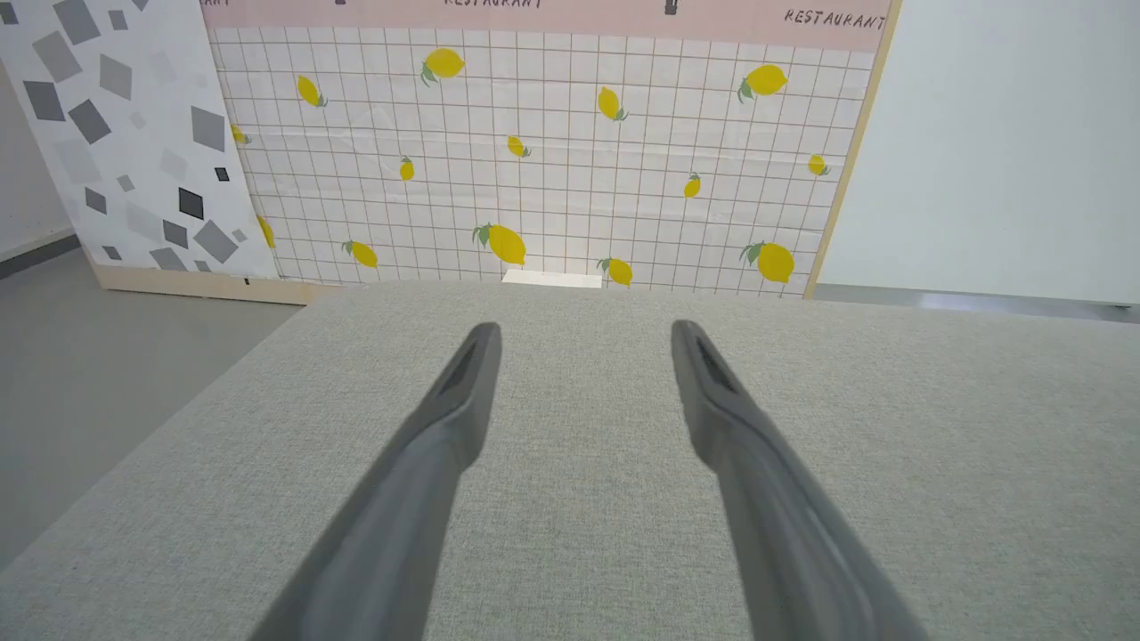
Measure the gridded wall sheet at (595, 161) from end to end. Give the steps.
Actual size ≈ 122.9 cm
Endpoints: (239, 151), (842, 169)
Apparent size = √((842 - 239)² + (169 - 151)²) = 603 px
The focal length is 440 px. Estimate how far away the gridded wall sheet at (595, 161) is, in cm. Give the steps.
Depth = focal length × actual size / apparent size = 440 × 122.9 / 603 = 89.7 cm
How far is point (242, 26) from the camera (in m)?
0.775
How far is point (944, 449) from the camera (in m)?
0.258
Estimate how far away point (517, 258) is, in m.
0.977
